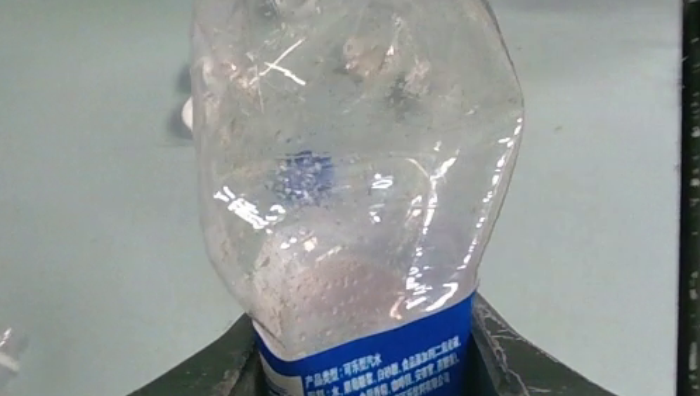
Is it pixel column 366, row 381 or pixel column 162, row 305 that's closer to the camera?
That's pixel column 366, row 381.

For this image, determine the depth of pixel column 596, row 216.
I'd say 0.337m.

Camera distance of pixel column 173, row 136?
Pixel column 173, row 136 sits about 0.409m away.

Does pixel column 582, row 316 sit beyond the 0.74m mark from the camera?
no

